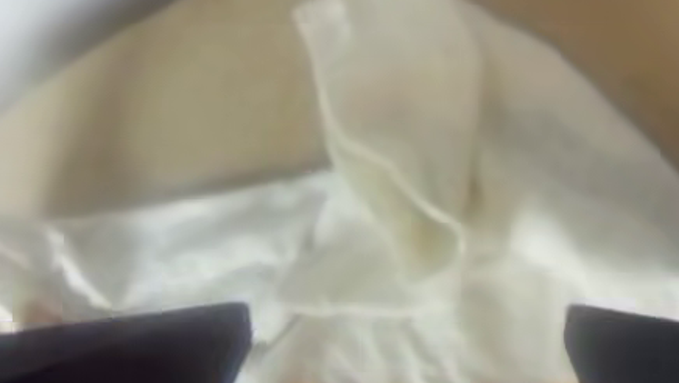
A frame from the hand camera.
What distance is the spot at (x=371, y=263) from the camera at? 9.7 inches
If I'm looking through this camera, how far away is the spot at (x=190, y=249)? 12.1 inches
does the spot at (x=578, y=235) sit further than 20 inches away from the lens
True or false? False
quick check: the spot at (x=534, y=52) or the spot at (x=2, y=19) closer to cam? The spot at (x=534, y=52)
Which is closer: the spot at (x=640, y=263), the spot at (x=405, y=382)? The spot at (x=640, y=263)
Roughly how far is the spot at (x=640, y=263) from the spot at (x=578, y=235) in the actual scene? 1.1 inches
